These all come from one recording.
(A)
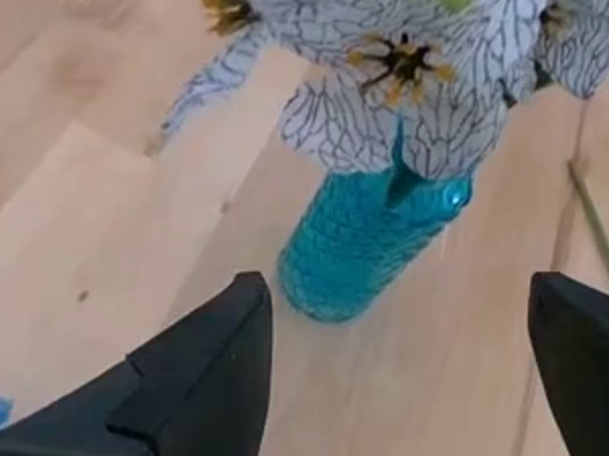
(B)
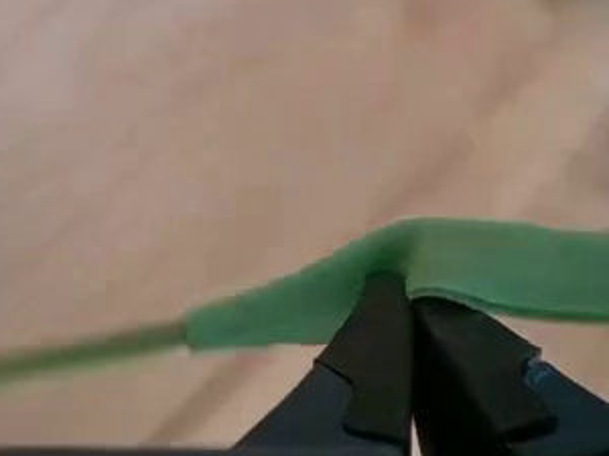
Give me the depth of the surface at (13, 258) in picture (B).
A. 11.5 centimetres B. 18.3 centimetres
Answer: B
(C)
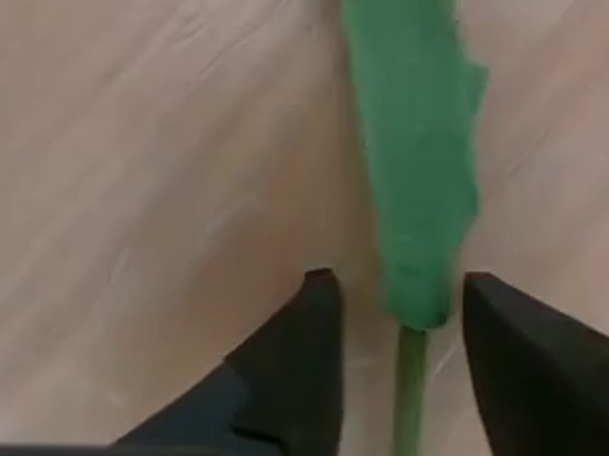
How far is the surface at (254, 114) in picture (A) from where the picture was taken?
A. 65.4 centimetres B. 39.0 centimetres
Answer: B
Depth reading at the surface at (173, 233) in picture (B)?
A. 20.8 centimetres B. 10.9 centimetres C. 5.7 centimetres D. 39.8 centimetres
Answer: A
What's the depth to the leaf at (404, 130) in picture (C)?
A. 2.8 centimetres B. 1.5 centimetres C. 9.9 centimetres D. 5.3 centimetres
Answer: C
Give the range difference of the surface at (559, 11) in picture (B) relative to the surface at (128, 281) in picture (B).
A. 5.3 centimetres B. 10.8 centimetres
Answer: B
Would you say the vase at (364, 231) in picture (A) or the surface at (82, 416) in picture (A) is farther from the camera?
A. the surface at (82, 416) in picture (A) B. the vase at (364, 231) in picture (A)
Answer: B
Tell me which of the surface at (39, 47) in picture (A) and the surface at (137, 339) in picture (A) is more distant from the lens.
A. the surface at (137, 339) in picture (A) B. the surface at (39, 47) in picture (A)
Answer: B
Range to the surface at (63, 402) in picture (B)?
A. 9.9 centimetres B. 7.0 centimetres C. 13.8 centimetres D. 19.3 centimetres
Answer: D
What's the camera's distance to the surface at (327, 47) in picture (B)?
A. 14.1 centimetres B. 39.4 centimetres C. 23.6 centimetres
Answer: C
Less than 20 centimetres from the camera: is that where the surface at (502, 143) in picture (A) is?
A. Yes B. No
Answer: B
